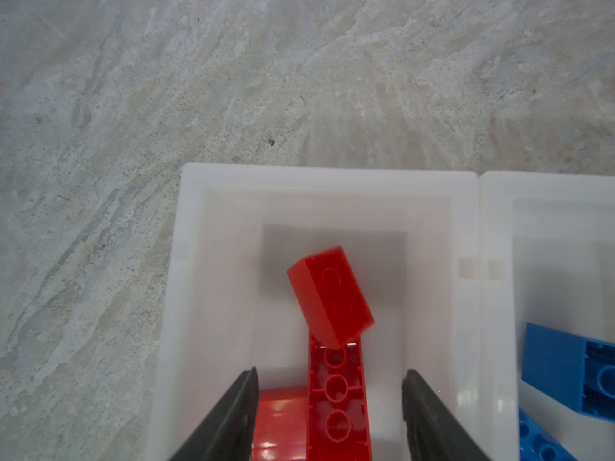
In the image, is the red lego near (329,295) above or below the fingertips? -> above
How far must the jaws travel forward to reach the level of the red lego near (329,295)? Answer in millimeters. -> 43 millimeters
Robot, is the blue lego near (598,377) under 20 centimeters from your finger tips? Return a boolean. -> true
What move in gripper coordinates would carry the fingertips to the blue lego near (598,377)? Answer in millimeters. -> 123 millimeters to the right, 21 millimeters down and 16 millimeters forward
